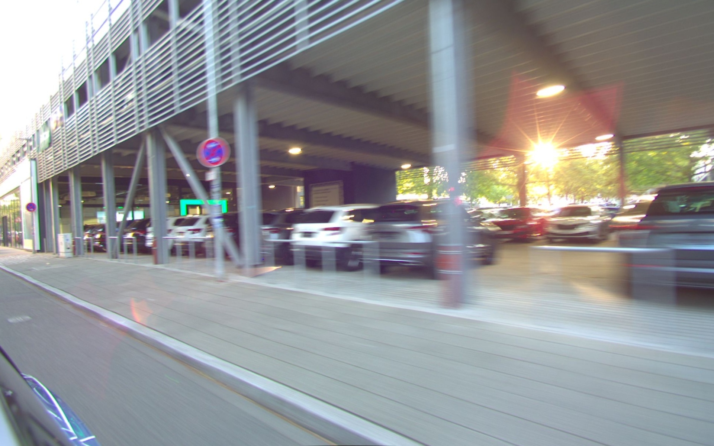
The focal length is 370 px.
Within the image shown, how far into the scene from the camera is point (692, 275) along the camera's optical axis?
176 inches

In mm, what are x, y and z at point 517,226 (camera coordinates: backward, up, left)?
(-15265, -173, -6837)

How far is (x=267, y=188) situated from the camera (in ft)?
122

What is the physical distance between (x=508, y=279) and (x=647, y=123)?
17.0 metres

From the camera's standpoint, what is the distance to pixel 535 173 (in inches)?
1347

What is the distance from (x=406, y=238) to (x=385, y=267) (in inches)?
57.0

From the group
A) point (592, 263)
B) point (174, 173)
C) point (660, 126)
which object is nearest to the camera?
point (592, 263)

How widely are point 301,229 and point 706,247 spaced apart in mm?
7095

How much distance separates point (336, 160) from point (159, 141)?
48.6 feet

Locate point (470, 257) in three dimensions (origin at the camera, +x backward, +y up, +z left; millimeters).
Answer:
(-5207, -482, -1676)

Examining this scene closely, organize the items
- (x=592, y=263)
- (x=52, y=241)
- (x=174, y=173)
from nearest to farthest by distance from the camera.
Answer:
(x=592, y=263) < (x=52, y=241) < (x=174, y=173)

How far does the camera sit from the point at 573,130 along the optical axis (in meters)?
19.1

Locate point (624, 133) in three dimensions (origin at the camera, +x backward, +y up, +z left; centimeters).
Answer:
(-2010, 466, -1476)

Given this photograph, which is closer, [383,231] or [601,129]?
[383,231]

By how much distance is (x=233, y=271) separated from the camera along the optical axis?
983 cm

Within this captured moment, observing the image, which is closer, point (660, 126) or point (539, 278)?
point (539, 278)

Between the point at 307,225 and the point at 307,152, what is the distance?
567 inches

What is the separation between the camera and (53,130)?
20.2 m

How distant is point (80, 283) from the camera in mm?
9515

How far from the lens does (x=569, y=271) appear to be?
302 inches

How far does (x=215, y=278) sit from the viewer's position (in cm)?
845

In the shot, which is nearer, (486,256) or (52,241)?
(486,256)

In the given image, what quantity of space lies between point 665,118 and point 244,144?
19.4m
